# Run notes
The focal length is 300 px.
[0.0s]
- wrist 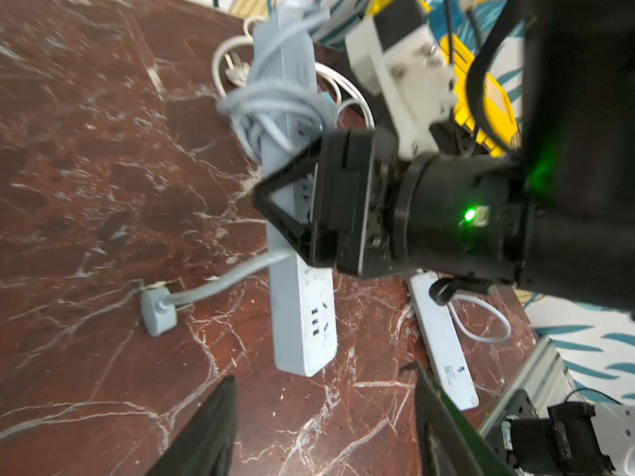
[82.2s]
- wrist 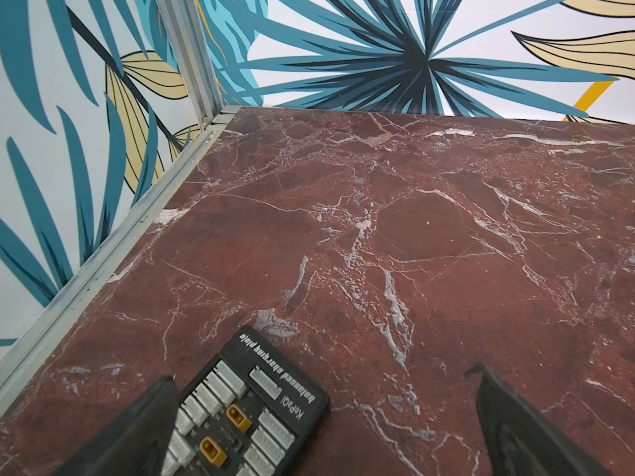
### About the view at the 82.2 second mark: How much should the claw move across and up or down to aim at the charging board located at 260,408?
left: 1.3 inches and down: 2.6 inches

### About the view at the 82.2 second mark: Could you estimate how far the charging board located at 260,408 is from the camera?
about 6.1 inches

